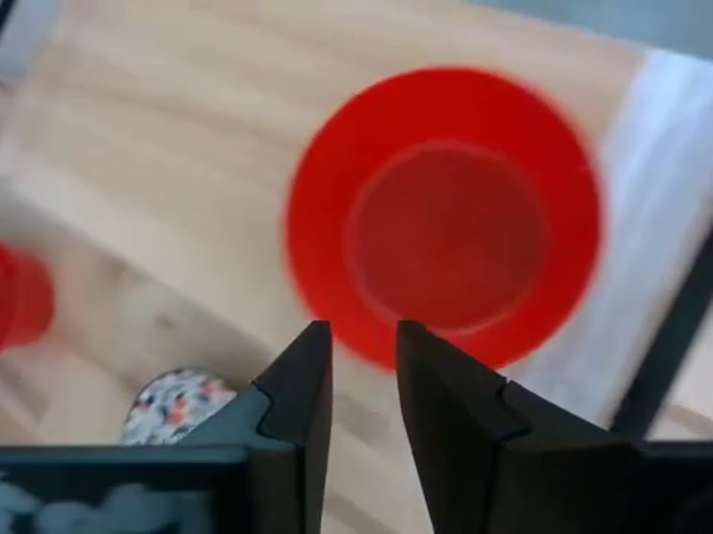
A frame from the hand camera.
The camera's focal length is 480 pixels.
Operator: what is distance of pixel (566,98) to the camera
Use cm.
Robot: about 21 cm
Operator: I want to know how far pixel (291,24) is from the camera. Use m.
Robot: about 0.26 m
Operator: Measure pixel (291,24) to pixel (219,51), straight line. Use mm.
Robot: about 46 mm
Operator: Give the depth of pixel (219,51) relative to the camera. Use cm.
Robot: about 27 cm
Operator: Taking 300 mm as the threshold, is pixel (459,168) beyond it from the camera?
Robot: nope
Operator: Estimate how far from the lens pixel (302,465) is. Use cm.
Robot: about 6 cm
